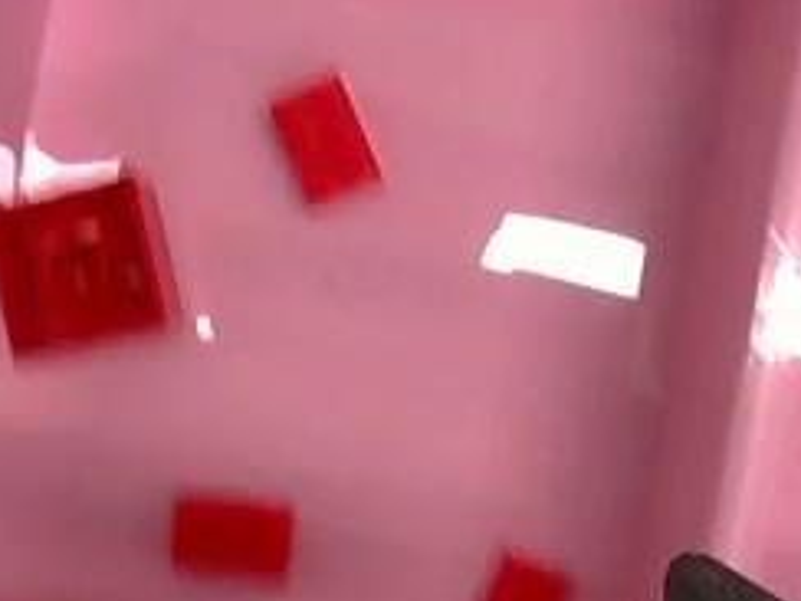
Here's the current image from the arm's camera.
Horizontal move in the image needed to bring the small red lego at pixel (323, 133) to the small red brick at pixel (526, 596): right.
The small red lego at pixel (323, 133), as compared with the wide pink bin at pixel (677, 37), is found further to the left in the image.
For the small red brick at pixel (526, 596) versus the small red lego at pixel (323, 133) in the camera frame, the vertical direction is down.
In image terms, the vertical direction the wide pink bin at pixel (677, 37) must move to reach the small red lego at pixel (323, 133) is down.
